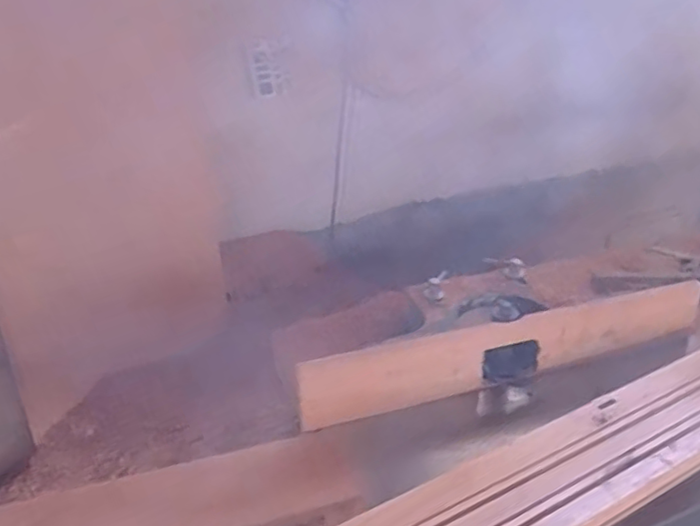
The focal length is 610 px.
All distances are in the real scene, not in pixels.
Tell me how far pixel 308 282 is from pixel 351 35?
73.9cm

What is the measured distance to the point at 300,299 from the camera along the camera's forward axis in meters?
1.878

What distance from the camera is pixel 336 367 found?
39.23 inches

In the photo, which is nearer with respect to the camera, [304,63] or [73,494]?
[73,494]

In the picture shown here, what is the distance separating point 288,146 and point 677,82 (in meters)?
1.473

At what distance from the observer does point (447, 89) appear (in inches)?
78.50

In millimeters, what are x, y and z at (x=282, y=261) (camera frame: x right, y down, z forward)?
(-206, -5, 1861)

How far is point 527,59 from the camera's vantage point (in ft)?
6.758

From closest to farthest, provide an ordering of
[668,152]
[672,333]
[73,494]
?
[73,494] → [672,333] → [668,152]

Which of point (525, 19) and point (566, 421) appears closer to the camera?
point (566, 421)

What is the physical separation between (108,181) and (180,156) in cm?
22.5

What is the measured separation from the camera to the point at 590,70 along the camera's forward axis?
2.128 metres

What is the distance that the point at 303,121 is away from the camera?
1.815 metres

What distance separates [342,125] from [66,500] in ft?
4.136

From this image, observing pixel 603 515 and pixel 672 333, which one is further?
pixel 672 333

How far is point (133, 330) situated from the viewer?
6.042 ft

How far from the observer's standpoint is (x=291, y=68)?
68.97 inches

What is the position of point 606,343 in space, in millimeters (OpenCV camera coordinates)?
(478, 150, 1114)

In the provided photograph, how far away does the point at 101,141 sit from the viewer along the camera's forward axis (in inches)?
64.46

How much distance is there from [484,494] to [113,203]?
1325 mm

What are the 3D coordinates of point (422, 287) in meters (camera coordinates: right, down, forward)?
(0.138, 0.046, 1.140)

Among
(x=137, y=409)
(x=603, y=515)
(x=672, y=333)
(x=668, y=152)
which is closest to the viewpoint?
(x=603, y=515)

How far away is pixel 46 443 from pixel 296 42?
1.281 m
